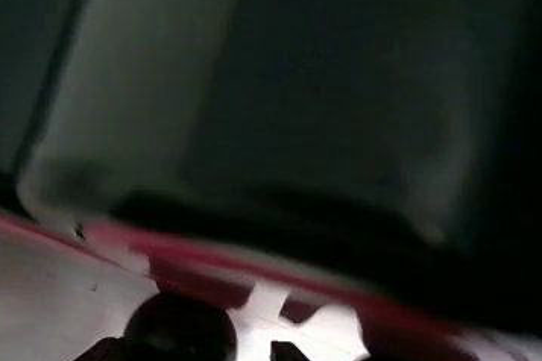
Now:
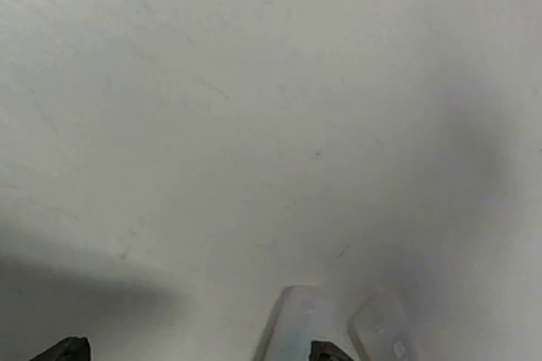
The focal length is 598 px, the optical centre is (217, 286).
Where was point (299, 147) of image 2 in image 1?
out of view
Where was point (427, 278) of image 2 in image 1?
out of view
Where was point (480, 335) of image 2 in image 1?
out of view
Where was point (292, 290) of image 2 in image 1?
out of view
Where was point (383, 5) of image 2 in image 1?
out of view
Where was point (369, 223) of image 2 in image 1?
out of view
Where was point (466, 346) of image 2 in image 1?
out of view
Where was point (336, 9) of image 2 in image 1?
out of view
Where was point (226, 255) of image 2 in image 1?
out of view
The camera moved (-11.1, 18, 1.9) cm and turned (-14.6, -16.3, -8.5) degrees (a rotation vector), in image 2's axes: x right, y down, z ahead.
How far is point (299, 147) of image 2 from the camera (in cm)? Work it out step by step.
In image 1: out of view, so can't triangulate
Depth ≈ 19.2 cm
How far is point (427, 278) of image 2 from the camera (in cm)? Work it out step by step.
In image 1: out of view, so can't triangulate
Depth ≈ 28.5 cm
